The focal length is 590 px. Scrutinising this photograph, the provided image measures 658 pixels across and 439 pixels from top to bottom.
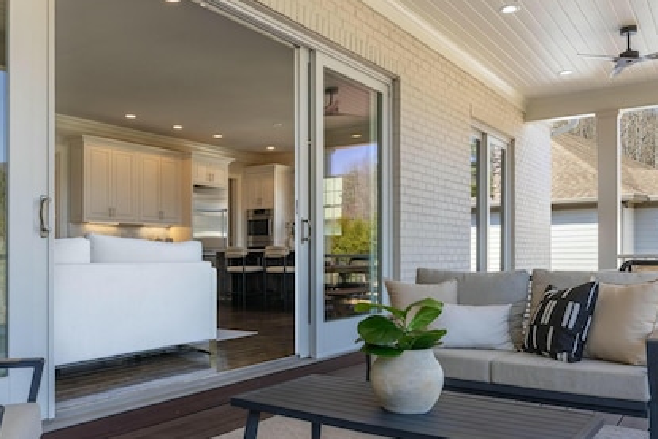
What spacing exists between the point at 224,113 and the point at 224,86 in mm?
1285

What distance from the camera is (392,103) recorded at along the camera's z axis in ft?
19.1

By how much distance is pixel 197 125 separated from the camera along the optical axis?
362 inches

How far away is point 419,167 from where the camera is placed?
612 centimetres

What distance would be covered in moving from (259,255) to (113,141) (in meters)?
2.97

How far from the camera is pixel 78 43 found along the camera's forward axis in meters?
5.68

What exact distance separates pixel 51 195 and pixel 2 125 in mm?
388

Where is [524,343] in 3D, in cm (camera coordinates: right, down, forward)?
(97, 62, 300)

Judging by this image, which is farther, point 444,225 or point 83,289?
point 444,225

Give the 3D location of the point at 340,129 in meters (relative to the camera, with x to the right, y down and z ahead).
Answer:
(0.09, -0.78, 5.18)

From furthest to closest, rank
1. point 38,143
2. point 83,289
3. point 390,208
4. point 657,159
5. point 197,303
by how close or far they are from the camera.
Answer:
1. point 657,159
2. point 390,208
3. point 197,303
4. point 83,289
5. point 38,143

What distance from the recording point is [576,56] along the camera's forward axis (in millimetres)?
7297

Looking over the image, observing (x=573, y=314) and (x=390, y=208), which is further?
(x=390, y=208)

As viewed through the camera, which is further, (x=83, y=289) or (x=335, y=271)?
(x=335, y=271)

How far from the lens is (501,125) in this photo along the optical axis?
8.38m

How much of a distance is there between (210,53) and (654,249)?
27.4ft

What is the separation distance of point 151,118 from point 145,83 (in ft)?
5.71

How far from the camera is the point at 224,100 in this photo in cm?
781

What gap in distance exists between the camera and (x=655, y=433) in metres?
2.32

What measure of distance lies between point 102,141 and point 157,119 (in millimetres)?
968

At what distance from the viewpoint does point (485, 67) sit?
7639 mm

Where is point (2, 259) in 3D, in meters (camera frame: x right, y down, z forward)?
(-1.50, 0.18, 2.59)

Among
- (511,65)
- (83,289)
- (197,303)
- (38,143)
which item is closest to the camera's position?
(38,143)
